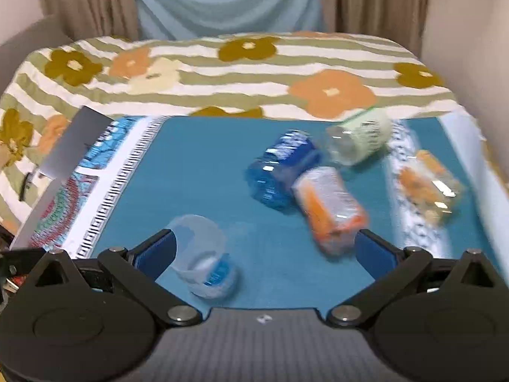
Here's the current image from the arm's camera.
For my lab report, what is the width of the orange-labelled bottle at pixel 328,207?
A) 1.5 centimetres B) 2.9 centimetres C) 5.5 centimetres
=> C
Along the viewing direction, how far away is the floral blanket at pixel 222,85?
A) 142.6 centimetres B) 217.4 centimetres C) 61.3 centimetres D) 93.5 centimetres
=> D
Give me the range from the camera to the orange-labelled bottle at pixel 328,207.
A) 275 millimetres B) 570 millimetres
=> A
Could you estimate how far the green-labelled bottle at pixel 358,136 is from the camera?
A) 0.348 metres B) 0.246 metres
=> A
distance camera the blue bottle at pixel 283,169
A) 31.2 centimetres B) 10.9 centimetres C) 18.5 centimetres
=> A
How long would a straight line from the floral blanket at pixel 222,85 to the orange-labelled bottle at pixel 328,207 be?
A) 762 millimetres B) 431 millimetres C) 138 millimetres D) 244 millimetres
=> A
